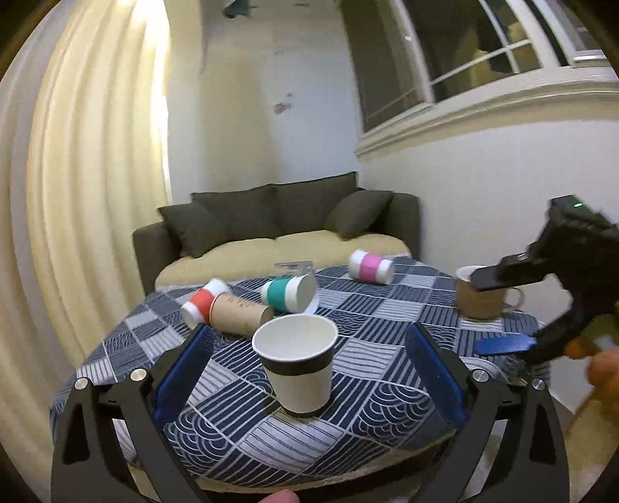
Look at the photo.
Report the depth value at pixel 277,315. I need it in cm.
43.3
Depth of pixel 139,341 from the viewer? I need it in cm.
34.2
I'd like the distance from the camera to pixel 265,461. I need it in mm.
165
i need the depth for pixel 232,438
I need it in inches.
6.9
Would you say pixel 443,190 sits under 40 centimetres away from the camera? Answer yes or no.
No
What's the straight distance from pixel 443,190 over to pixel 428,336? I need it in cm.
95.8
